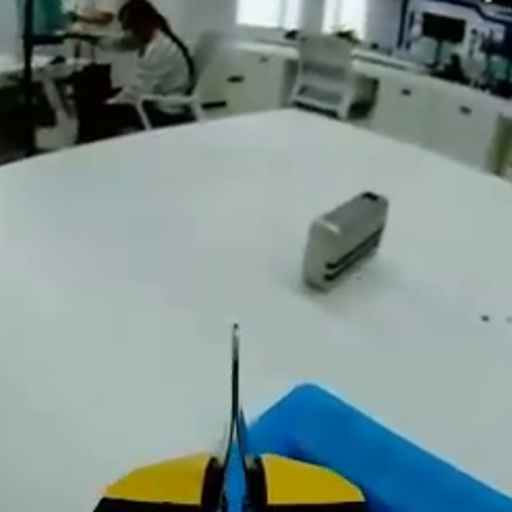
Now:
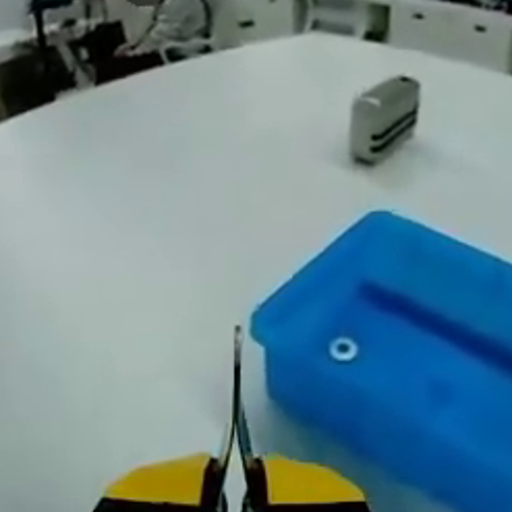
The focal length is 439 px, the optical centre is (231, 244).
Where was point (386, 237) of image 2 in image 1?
[315, 414]
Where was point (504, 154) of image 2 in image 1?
[469, 280]
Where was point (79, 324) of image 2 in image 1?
out of view
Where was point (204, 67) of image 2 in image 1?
[175, 141]
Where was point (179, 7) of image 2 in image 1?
[160, 63]
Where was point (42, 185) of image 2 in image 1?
out of view
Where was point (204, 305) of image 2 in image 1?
[121, 450]
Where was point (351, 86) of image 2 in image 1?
[321, 183]
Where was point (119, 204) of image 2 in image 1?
[56, 309]
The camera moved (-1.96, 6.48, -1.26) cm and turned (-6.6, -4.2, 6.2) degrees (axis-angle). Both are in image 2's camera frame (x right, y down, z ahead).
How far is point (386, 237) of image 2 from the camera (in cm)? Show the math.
Same point in image 1: (315, 414)
Lens distortion: too large to triangulate
Depth by eye ≈ 24.7 cm
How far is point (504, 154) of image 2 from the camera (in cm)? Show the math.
Same point in image 1: (469, 280)
Lens distortion: too large to triangulate
Depth by eye ≈ 43.7 cm
